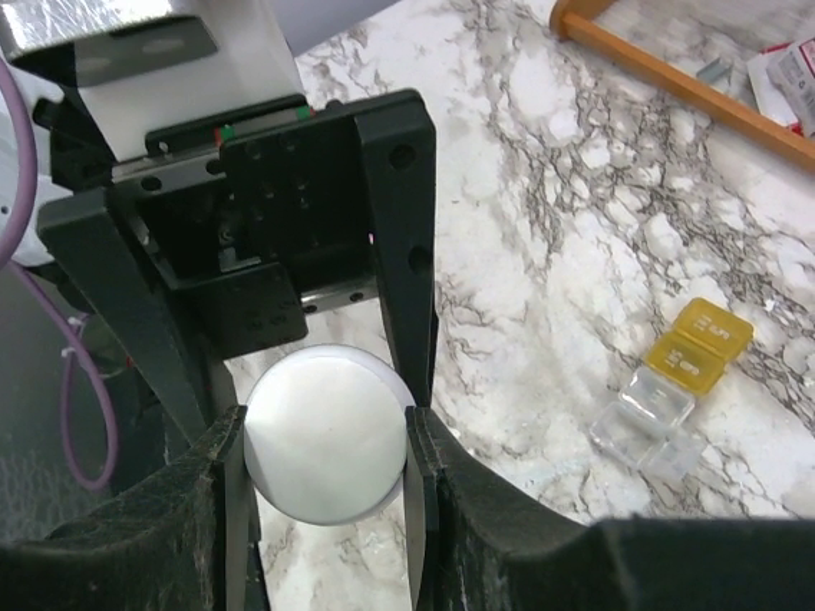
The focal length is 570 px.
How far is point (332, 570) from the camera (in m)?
0.405
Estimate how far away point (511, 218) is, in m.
0.459
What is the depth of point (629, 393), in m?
0.359
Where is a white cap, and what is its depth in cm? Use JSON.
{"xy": [324, 426], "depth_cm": 13.1}
